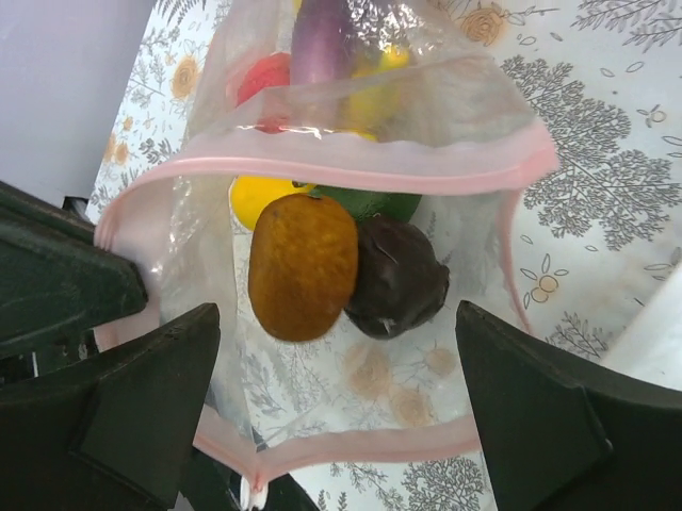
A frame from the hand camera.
1. Find the depth of the point at [623, 477].
Looking through the camera, the point at [623, 477] is about 0.062 meters away.
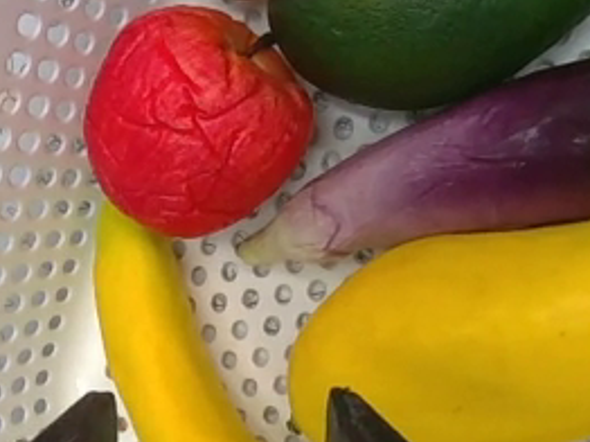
2. Find the depth of the point at [55, 222].
Looking through the camera, the point at [55, 222] is about 0.300 meters away.
